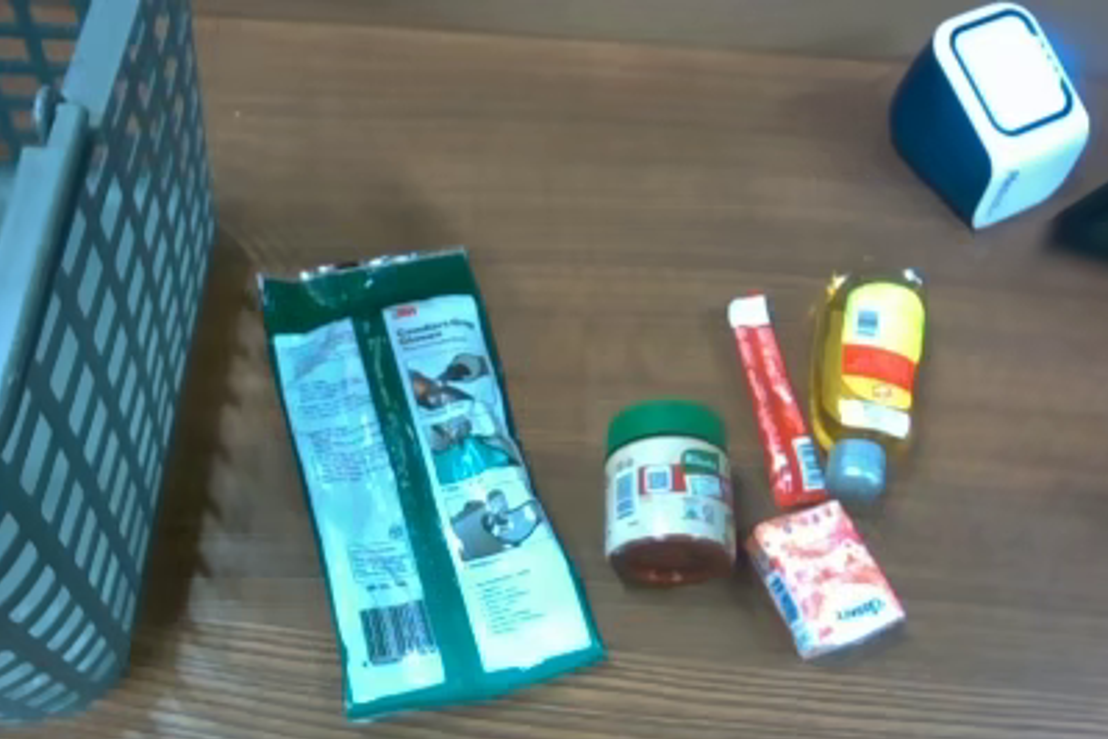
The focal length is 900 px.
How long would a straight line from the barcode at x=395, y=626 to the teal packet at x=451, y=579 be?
roughly 0.040m
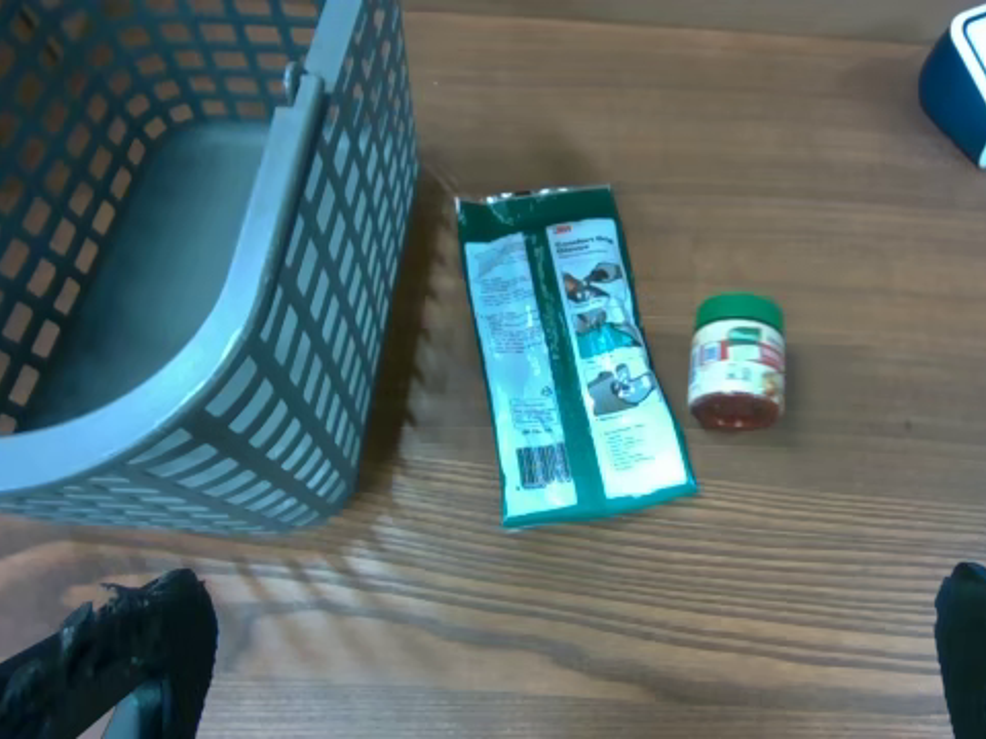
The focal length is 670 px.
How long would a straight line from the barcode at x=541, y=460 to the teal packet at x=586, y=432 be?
roughly 0.039m
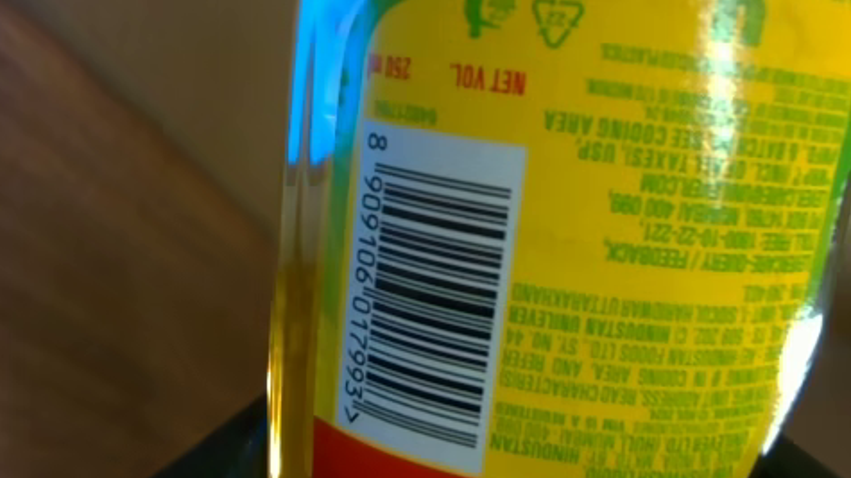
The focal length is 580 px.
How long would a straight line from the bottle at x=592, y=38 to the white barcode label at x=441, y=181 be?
roughly 0.018m
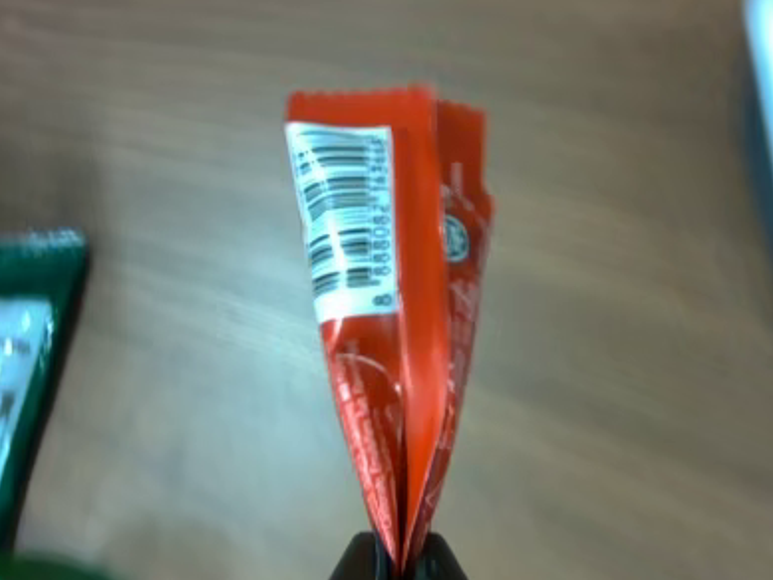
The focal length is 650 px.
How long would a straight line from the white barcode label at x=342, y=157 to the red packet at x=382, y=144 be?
roughly 0.006m
